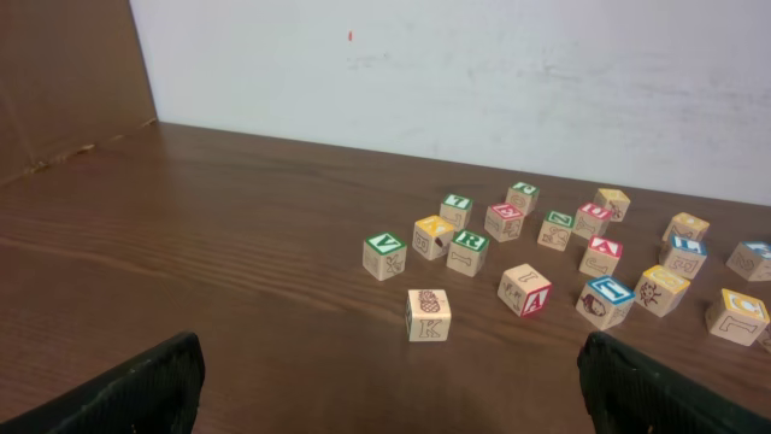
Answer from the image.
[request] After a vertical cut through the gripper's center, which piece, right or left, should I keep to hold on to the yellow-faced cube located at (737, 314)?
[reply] right
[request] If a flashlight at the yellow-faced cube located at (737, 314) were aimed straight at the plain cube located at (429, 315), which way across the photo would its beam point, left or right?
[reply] left
